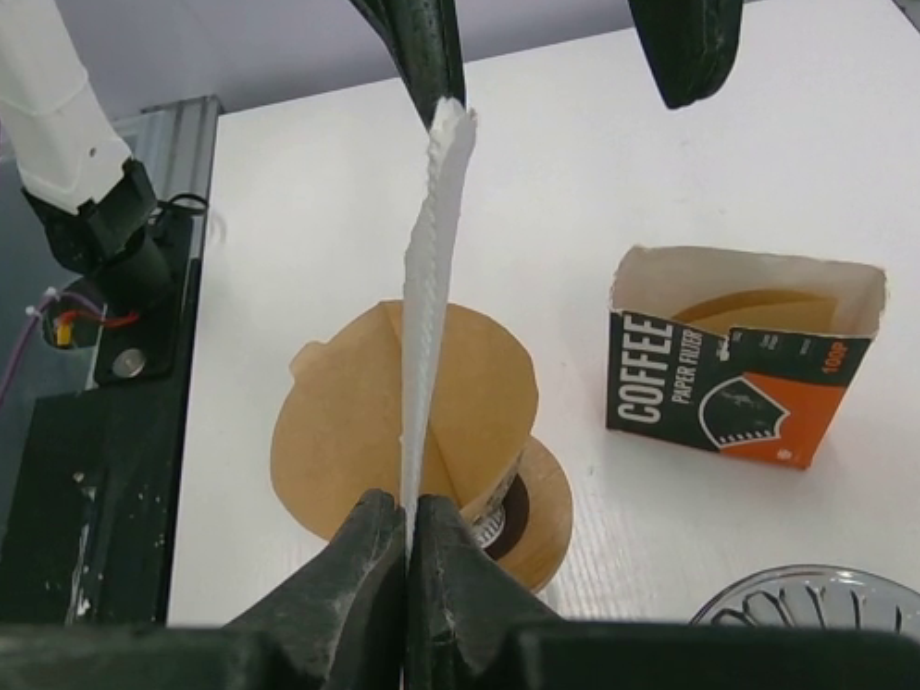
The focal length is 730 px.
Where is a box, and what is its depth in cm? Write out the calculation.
Location: (739, 348)
Opposite edges: (610, 342), (858, 368)
Size in pixels = √((858 − 610)² + (368 − 342)²) = 249 px
Real size ≈ 13.1 cm
Depth = focal length × real size / size in pixels = 730 × 13.1 / 249 = 38.4 cm
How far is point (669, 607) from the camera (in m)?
0.441
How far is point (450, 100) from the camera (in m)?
0.120
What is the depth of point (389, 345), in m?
0.308
